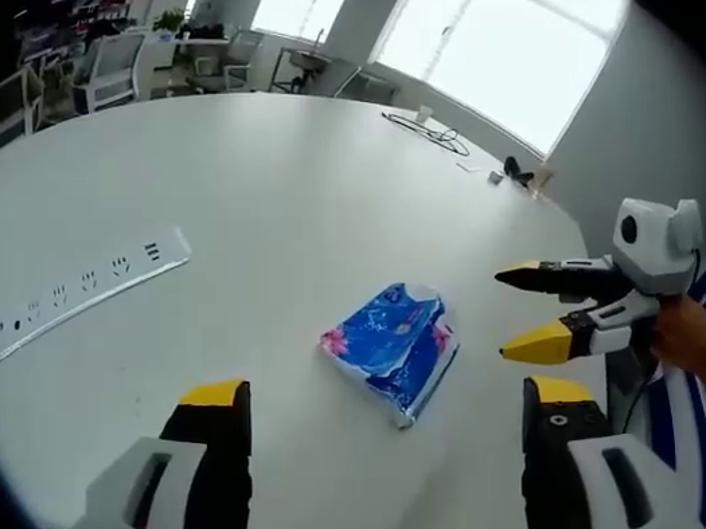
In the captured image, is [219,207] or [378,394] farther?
[219,207]

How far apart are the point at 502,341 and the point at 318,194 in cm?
34.8

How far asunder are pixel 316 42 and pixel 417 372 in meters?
3.207

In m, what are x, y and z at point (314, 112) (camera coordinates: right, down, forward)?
(-0.129, -0.458, 0.764)

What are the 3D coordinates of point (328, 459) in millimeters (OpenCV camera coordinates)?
(-23, 147, 177)

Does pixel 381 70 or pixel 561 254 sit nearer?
pixel 561 254

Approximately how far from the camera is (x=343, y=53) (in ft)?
7.197

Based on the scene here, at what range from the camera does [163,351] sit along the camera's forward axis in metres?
0.189

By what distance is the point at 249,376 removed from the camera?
0.206m

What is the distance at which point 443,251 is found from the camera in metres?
0.439

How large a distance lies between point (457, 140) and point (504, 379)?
1.323 m

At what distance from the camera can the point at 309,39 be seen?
241.9 centimetres

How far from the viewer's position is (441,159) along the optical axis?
85.8cm

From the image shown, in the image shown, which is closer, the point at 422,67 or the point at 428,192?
the point at 428,192

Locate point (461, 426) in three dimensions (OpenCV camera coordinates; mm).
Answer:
(100, 158, 227)

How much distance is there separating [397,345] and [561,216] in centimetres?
131.6

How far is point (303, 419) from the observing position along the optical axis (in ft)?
0.642

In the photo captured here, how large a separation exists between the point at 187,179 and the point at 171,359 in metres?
0.271

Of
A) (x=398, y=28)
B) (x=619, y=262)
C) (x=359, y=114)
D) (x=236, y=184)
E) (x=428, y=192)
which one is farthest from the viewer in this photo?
(x=398, y=28)

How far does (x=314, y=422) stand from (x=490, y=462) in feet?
0.570

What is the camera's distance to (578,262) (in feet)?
0.676

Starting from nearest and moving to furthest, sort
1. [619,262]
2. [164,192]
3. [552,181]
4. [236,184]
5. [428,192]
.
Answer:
[619,262]
[164,192]
[236,184]
[428,192]
[552,181]

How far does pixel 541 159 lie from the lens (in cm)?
159.0
